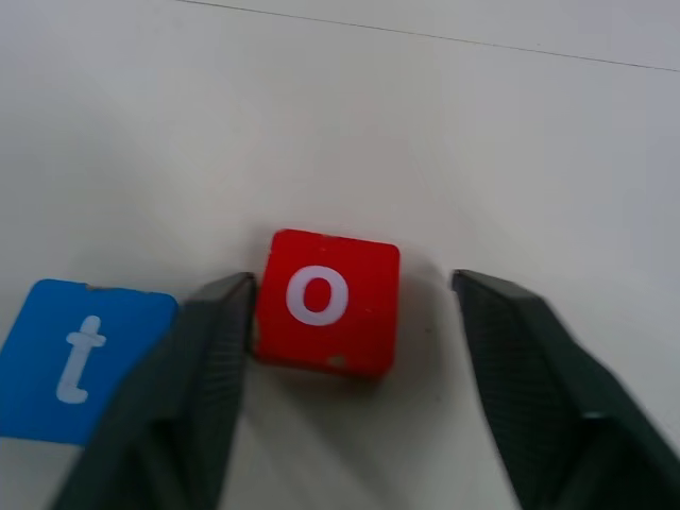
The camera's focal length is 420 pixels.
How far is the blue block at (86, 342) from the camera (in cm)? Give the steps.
True span: about 3.1 cm
Endpoints: (74, 443), (94, 288)
Apparent span = sqrt((94 - 74)^2 + (443 - 288)^2) = 156 px
Distance from the camera = focal length * true span / apparent span = 420 * 3.1 / 156 = 8.3 cm
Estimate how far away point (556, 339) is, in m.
0.069
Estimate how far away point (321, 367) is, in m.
0.088
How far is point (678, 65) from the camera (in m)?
0.152
